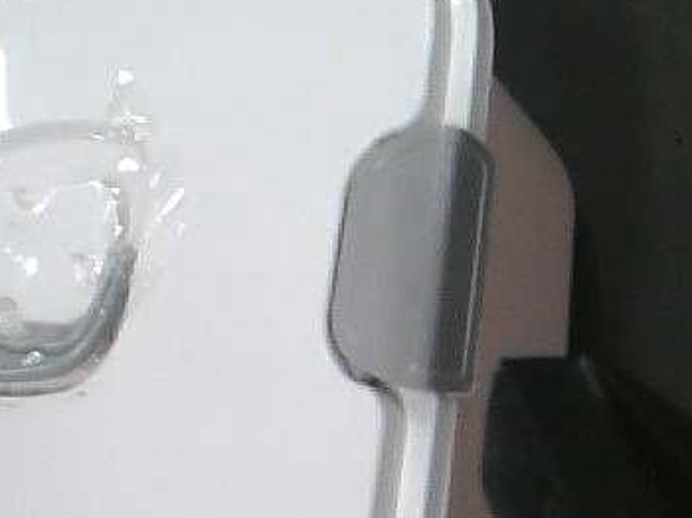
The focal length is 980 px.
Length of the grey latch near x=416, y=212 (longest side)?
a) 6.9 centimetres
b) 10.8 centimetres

a

